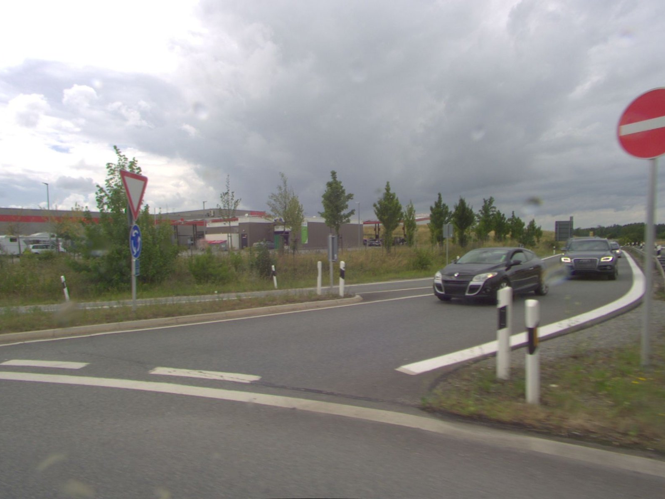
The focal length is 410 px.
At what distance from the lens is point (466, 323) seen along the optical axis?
806cm

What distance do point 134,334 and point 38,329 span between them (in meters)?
1.94

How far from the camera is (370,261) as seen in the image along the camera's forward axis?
2787 cm

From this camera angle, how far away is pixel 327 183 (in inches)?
1224

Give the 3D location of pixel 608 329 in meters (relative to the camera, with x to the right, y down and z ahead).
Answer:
(4.82, 1.35, 7.39)

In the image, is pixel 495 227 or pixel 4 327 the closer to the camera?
pixel 4 327

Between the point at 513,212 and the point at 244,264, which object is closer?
the point at 244,264

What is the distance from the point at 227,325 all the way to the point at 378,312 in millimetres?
3524

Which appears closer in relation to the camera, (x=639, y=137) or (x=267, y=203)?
(x=639, y=137)

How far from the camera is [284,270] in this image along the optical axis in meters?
23.7

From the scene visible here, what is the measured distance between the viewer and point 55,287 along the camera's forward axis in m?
18.8

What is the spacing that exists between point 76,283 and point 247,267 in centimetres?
878

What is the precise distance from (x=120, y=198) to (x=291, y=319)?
1514 cm

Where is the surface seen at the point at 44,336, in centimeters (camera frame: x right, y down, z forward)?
(-528, 152, 718)

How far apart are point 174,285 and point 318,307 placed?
9716mm

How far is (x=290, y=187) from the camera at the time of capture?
2928cm

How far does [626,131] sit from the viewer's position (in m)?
5.03

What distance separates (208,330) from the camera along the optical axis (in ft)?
25.0

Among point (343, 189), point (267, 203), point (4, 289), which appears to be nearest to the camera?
point (4, 289)

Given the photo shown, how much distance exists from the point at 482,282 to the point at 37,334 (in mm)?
9500

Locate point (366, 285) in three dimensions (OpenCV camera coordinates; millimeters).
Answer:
(1520, 1561, 18462)

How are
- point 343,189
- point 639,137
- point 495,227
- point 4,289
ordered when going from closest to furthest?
point 639,137 < point 4,289 < point 343,189 < point 495,227

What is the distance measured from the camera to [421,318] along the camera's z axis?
8665mm
